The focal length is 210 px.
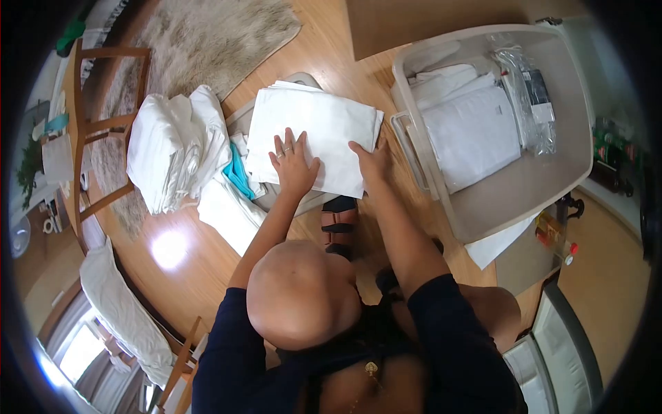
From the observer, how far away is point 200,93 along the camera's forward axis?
434 millimetres

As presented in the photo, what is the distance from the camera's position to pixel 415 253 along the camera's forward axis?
29.8cm

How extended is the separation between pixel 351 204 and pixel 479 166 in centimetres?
34.0

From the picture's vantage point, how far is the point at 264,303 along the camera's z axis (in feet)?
0.646

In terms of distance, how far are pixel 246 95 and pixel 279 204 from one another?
0.343 metres

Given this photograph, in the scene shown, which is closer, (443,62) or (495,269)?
(443,62)

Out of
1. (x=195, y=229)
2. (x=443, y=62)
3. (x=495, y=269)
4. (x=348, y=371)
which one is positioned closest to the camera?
(x=348, y=371)

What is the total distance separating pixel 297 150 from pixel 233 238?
43.5 centimetres

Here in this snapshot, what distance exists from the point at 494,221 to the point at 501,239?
0.303 metres

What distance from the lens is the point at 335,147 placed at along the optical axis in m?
0.460

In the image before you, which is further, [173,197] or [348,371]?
[173,197]

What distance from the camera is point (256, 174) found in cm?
49.2

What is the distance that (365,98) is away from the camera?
0.454 m

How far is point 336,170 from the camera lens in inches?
18.58

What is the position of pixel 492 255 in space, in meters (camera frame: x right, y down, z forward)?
(0.545, 0.147, 0.562)

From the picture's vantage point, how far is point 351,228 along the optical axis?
560 millimetres

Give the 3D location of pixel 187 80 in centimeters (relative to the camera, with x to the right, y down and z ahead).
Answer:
(-44.8, -40.8, 44.3)

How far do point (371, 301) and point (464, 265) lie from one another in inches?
13.97

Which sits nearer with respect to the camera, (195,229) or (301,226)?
(301,226)

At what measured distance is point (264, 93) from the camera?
0.427 metres

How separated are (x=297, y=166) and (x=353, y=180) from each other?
0.434ft

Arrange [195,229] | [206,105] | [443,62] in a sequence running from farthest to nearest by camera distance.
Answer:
[195,229] → [206,105] → [443,62]

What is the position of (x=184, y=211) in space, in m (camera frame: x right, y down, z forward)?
(-0.571, -0.003, 0.674)
